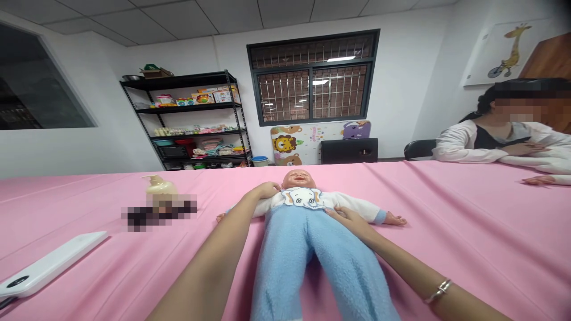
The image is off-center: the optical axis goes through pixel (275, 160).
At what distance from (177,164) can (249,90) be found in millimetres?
2321

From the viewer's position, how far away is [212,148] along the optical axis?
2360 millimetres

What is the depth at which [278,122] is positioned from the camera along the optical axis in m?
2.181

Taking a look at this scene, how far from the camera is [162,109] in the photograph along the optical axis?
83.48 inches

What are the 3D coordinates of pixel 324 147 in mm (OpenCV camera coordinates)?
(823, -289, 2403)

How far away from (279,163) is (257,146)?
529mm

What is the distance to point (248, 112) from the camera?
219.1cm

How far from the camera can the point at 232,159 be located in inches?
92.24

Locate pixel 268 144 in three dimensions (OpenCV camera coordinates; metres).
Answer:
(-0.125, -0.344, 2.329)

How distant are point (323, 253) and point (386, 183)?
1.596 ft

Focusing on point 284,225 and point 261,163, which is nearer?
point 284,225

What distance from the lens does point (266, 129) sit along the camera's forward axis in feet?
7.416

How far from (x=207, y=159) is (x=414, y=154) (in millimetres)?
2656

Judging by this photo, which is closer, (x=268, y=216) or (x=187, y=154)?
(x=268, y=216)

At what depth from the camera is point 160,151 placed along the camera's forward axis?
2.538m

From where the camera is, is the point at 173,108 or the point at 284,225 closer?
the point at 284,225

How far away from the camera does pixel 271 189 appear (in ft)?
1.366

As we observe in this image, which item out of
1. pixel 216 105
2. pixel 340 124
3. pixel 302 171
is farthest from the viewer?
pixel 340 124

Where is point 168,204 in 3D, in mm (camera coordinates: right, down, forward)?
(-326, 177, 431)

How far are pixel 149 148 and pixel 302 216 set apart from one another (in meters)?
3.061

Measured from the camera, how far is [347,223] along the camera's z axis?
11.15 inches

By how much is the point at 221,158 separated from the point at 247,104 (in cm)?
119.9

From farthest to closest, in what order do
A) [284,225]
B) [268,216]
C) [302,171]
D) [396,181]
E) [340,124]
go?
[340,124] > [396,181] > [302,171] > [268,216] > [284,225]
